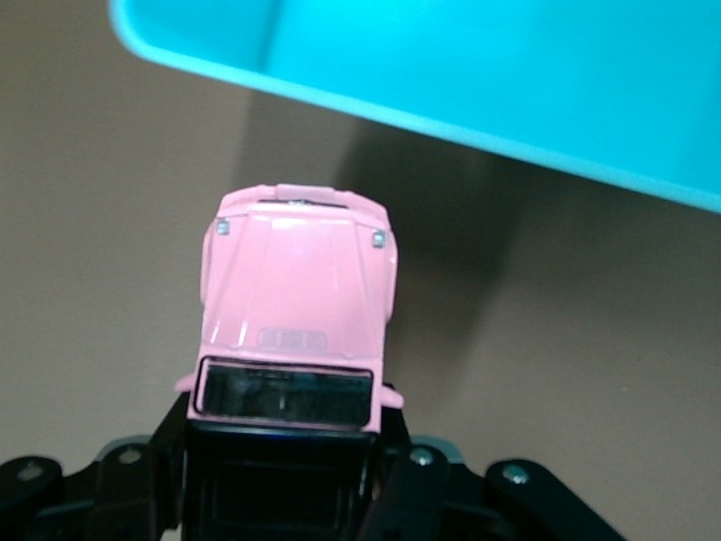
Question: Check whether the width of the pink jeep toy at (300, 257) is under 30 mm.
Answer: No.

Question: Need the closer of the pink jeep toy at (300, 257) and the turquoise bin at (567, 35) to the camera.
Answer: The pink jeep toy.

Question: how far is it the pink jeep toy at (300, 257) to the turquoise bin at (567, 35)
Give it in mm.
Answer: 159 mm.

